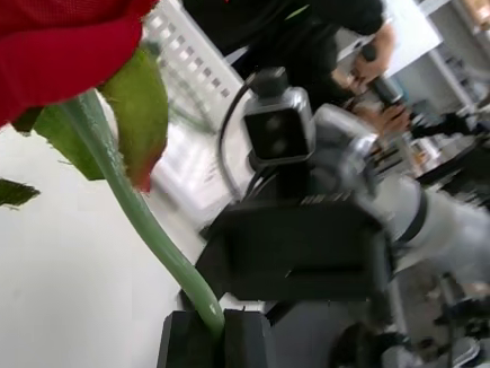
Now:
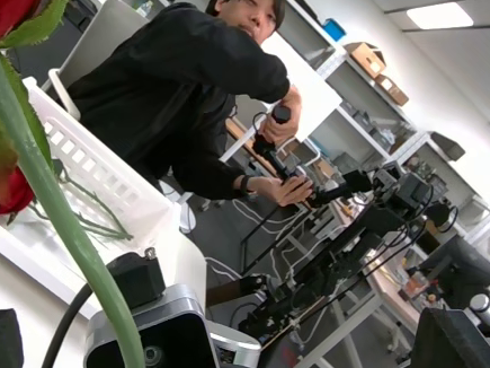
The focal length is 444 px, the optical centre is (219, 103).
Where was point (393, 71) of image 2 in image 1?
out of view
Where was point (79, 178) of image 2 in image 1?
[173, 66]
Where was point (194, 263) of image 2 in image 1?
hidden
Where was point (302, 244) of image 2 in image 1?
hidden
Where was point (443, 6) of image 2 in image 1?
out of view
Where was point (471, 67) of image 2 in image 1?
out of view
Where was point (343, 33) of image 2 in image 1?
out of view
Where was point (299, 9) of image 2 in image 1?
out of view
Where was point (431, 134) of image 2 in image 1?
out of view
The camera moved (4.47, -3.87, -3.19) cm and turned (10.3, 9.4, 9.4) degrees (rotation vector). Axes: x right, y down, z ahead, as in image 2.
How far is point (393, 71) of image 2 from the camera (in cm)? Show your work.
Same point in image 1: out of view, so can't triangulate
Depth by eye ≈ 555.5 cm
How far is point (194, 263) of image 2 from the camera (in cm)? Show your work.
Same point in image 1: hidden, so can't triangulate
Depth by eye ≈ 98.0 cm
